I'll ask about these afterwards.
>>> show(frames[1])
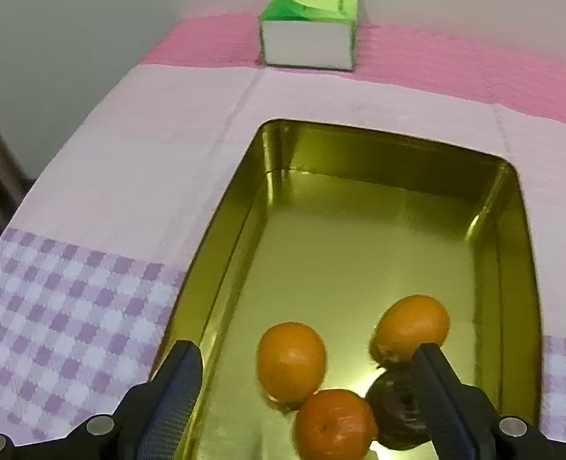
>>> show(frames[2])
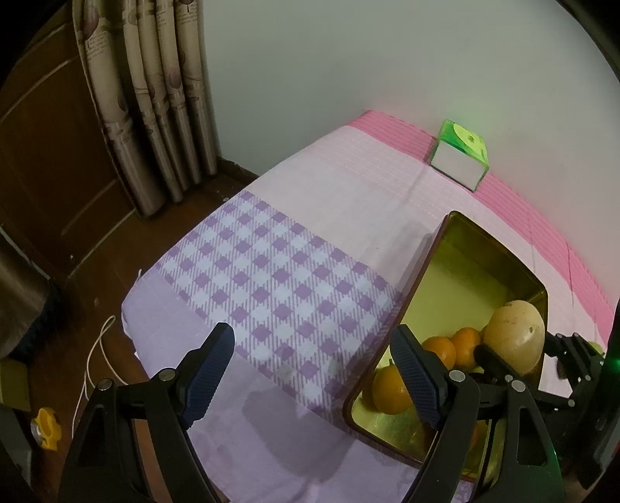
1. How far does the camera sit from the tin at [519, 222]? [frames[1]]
~201 mm
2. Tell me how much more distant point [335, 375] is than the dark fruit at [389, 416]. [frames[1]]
~36 mm
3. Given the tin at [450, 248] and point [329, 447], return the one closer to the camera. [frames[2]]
Point [329, 447]
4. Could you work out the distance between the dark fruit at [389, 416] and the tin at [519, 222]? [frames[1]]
~135 mm
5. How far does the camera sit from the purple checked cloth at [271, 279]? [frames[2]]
~216 mm
